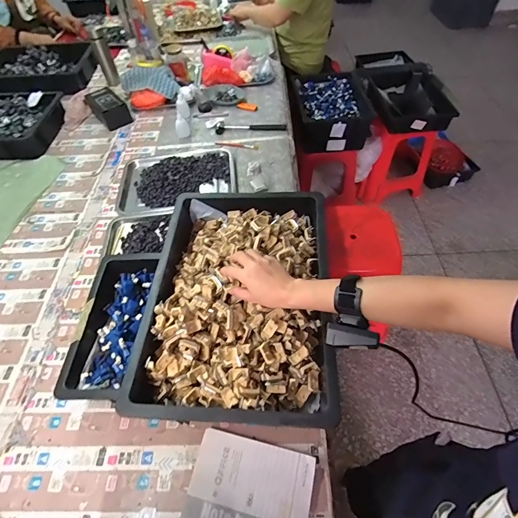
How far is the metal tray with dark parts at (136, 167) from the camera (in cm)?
106.6
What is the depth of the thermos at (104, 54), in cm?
139.9
